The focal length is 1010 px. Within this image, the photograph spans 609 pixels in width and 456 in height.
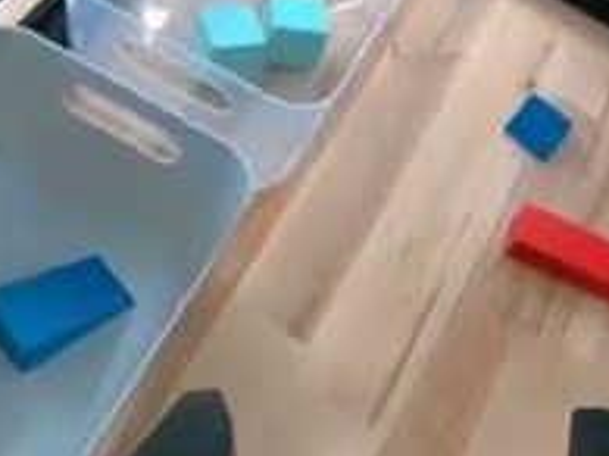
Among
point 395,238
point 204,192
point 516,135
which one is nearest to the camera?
point 204,192

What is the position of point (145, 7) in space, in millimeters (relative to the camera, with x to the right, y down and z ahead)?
(-85, -119, 569)

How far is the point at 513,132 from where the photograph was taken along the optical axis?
59.4 cm

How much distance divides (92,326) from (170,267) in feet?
0.160

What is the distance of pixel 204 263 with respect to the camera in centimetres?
47.1

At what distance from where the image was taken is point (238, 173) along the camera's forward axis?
0.434 m

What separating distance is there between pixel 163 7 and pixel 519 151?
8.54 inches

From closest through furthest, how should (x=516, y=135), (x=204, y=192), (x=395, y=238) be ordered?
(x=204, y=192) < (x=395, y=238) < (x=516, y=135)

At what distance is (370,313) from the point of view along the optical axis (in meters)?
0.501

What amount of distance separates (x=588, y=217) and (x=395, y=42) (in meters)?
0.156

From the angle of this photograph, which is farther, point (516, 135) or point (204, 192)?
point (516, 135)

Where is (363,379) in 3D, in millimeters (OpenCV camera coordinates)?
(29, 73, 480)

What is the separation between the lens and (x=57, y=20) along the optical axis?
531mm

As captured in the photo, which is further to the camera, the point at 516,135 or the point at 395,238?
the point at 516,135

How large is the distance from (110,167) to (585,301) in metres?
0.259

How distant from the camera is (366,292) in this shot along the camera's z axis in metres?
0.508

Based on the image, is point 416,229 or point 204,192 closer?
point 204,192

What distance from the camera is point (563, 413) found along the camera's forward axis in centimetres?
49.7

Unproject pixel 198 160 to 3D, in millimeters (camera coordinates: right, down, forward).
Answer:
(-45, -28, 446)

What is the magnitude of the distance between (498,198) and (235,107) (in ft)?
0.554

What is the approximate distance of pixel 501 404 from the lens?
491 mm

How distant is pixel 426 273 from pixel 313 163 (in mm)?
84

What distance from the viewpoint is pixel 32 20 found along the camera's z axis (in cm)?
52.7
